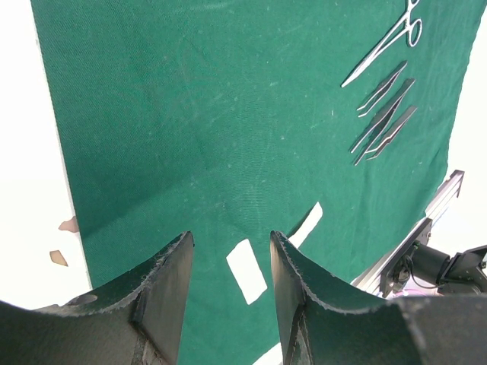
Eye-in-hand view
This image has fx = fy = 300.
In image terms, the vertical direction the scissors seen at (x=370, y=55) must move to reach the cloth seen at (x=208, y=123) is down.
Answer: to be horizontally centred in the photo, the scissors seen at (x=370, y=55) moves left.
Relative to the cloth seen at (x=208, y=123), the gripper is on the right.
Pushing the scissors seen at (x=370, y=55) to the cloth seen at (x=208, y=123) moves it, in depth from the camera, closer
